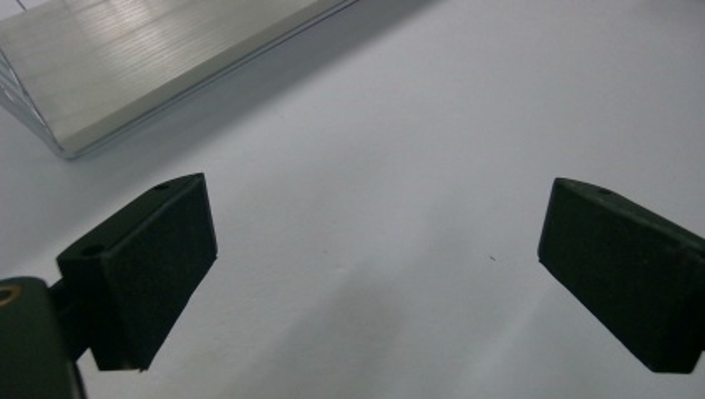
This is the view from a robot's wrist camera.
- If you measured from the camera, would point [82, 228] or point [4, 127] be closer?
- Point [82, 228].
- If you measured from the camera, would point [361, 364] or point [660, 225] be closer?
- Point [660, 225].
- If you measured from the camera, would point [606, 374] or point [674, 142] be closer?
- Point [606, 374].
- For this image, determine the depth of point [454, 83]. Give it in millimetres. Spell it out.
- Two hundred eleven millimetres.
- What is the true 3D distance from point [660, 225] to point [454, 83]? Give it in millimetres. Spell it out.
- One hundred sixty-three millimetres.
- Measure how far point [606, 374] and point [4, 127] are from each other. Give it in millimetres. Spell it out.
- Three hundred twenty-four millimetres.
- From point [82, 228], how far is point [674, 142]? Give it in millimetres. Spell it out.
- Two hundred ninety-five millimetres.
